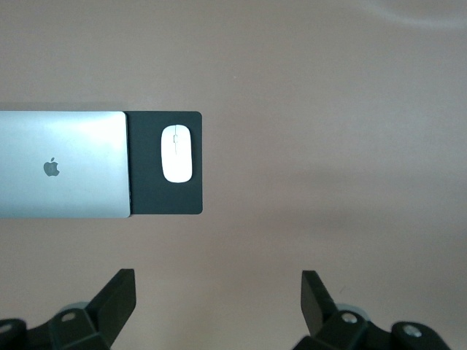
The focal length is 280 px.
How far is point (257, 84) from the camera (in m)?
0.557
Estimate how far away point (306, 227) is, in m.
0.597
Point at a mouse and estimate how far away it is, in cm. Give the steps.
Position in the image: (176, 138)
Opposite edges: (175, 124), (177, 182)
Size in pixels = sqrt((177 - 175)^2 + (182 - 124)^2) = 58 px
Actual size ≈ 11.4 cm
Depth = focal length * actual size / size in pixels = 280 * 11.4 / 58 = 55.0 cm
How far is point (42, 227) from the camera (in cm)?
57.9
